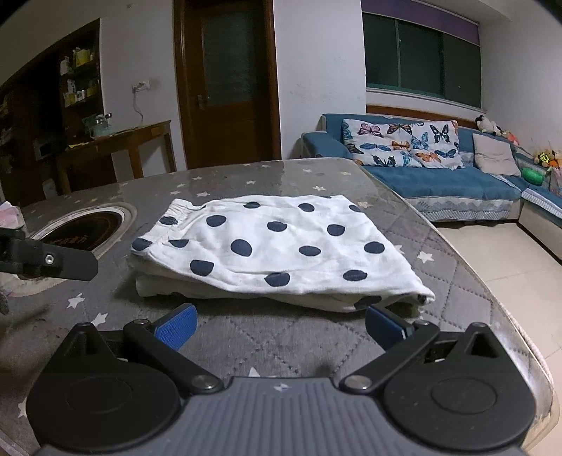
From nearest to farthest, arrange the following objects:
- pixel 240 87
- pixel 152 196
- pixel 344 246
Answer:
1. pixel 344 246
2. pixel 152 196
3. pixel 240 87

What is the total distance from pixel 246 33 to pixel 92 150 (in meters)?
1.66

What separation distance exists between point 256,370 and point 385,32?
10.900 feet

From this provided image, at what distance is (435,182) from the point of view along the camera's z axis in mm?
1484

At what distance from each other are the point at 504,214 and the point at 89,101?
13.099ft

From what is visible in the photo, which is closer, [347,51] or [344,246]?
[344,246]

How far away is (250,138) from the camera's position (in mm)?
2298

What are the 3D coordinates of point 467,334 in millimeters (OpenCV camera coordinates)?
(67, 32, 72)

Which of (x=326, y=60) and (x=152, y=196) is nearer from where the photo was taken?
(x=152, y=196)

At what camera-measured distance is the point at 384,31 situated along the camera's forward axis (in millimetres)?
2032

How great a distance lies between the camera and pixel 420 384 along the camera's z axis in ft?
0.16

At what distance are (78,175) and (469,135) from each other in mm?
4016

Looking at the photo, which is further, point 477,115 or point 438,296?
point 477,115

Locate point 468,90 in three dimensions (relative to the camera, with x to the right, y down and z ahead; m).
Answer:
(2.400, -1.980, 2.269)

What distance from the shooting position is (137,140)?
4.623 ft

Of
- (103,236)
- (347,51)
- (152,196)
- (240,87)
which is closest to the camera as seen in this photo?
(103,236)

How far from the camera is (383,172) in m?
1.57

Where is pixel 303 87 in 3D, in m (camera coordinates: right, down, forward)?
(0.184, -1.304, 1.896)

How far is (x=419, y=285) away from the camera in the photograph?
187 millimetres

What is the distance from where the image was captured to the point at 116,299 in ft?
0.71

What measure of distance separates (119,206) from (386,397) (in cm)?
54.4

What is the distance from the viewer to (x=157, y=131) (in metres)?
1.72

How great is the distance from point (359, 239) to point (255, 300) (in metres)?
0.12
